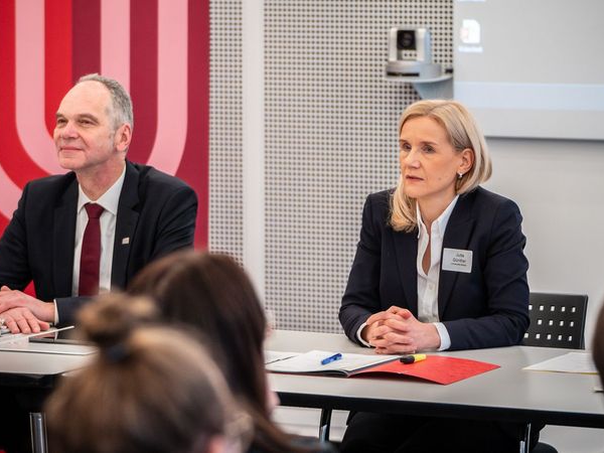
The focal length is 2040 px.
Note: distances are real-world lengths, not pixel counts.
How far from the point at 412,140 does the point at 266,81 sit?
3473 mm

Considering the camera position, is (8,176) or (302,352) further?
(8,176)

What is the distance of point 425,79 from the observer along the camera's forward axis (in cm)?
957

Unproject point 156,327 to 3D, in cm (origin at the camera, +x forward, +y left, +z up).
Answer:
(248, 18, -12)

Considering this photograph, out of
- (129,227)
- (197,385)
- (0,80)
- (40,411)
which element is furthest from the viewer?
(0,80)

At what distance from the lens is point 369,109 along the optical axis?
1037 cm

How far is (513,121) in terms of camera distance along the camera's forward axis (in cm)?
968

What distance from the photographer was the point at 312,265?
1062cm

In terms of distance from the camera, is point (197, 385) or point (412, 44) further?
point (412, 44)

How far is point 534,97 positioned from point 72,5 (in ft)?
9.20

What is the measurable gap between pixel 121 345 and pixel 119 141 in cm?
568

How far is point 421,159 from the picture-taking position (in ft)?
23.3

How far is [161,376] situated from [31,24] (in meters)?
9.10

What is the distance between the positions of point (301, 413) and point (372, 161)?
135 cm

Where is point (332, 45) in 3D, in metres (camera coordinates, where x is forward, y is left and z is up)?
(10.37, -0.16, 0.92)

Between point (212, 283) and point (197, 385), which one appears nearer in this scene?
point (197, 385)

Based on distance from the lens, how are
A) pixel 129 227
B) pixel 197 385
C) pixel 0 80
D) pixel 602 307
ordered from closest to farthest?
pixel 197 385 < pixel 602 307 < pixel 129 227 < pixel 0 80

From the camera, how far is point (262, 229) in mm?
10727

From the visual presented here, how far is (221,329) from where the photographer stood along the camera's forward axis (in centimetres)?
327

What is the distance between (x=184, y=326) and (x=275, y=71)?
24.1 ft

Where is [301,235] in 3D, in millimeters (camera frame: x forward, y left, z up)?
(10625, 3, -45)

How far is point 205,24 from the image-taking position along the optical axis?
10.7 meters

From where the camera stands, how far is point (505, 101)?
31.7 ft
